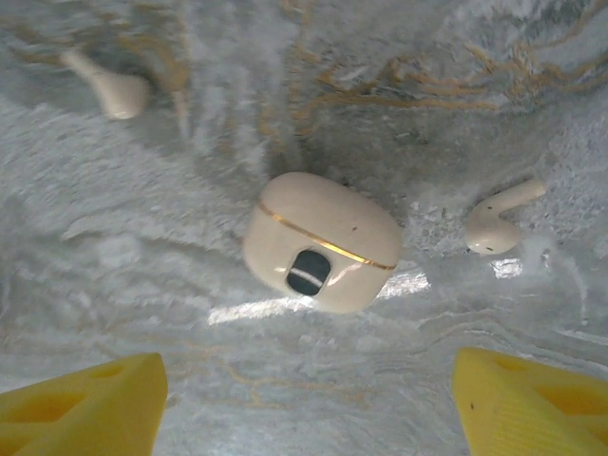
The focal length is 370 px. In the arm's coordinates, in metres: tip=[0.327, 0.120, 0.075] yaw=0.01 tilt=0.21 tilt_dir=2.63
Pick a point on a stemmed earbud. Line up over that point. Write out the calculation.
Stemmed earbud: pixel (499, 223)
Where the gripper would land: (328, 293)
Offset right in the image ≈ 0.055 m
Offset up in the image ≈ 0.022 m
Image right, in the arm's axes = (cos(yaw), sin(yaw)) = (cos(0.01), sin(0.01)) = (1.000, 0.010)
Image up, in the arm's axes = (-sin(yaw), cos(yaw)) = (-0.010, 1.000)
Move = offset right × image right + offset up × image up = 0.055 × (1.000, 0.010) + 0.022 × (-0.010, 1.000) = (0.055, 0.023) m
New position = tip + move = (0.327, 0.120) + (0.055, 0.023) = (0.382, 0.143) m
Length of the move = √(0.055² + 0.023²) = 0.060 m
Lined up before moving (within 0.02 m)? 0.060 ≥ 0.02, so no
